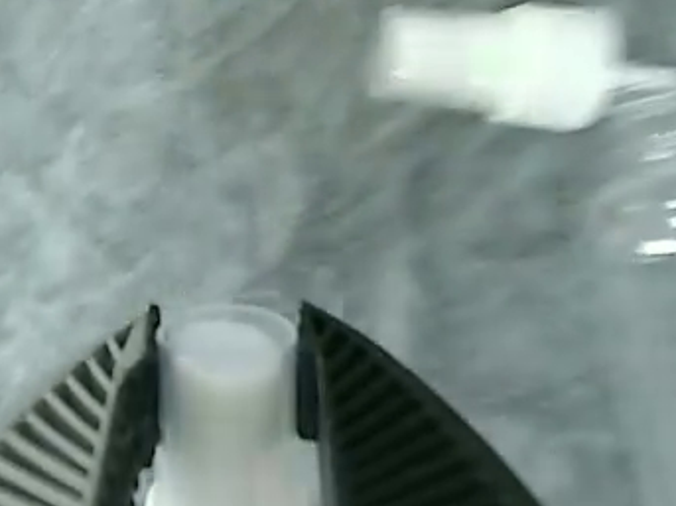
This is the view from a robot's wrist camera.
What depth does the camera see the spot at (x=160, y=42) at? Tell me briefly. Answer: Around 19.1 cm.
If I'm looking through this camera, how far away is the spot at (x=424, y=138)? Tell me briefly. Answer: The depth is 19.0 cm.
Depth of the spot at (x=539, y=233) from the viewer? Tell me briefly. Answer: The depth is 19.1 cm.
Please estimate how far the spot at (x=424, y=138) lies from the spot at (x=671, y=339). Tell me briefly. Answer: About 6.6 cm, straight-line.
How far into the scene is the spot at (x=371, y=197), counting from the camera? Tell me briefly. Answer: It's roughly 19.1 cm from the lens.
